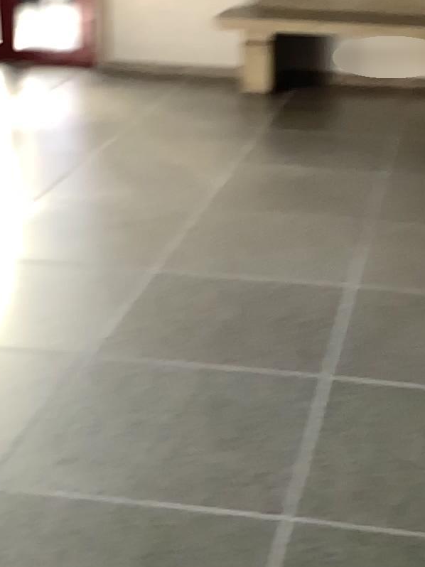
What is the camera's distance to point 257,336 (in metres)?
3.35

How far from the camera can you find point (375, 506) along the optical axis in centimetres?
254

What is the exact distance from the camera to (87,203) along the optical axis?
177 inches

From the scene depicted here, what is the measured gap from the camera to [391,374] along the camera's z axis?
3137 mm

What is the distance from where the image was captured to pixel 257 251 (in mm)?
3986

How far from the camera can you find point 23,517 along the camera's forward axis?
2525mm

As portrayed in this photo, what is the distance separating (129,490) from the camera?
2.62 m

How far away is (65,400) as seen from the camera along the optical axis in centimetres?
301

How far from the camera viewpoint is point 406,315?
3.50 m
